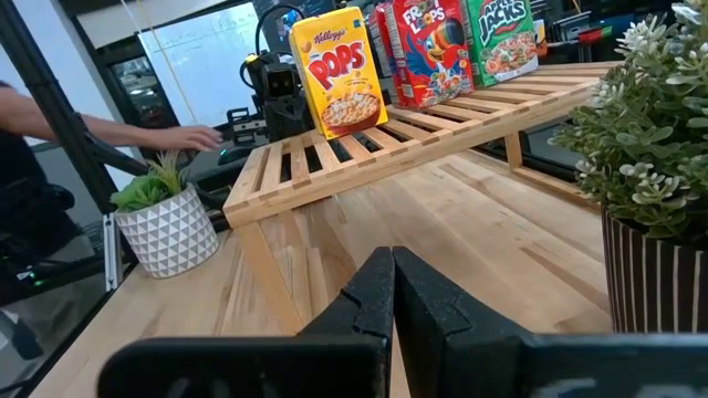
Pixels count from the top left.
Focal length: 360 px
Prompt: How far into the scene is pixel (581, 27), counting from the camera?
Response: 2.70 m

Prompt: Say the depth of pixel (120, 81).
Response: 2.77 m

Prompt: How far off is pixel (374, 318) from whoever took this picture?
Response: 0.06 m

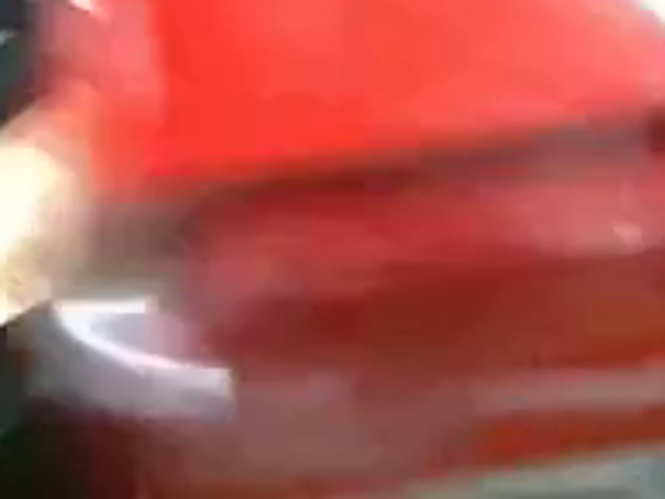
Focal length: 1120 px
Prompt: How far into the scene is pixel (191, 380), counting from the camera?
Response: 0.06 m

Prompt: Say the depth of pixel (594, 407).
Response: 0.06 m

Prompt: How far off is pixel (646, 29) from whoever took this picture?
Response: 0.06 m

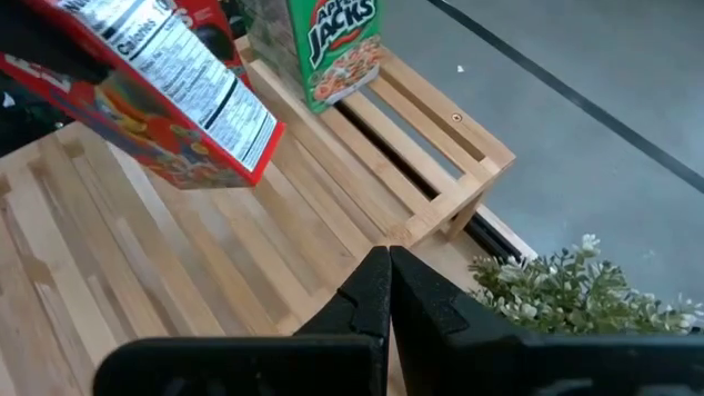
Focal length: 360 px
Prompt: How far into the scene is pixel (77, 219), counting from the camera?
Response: 0.26 m

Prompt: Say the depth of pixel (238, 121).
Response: 0.18 m

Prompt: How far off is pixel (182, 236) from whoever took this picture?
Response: 0.25 m

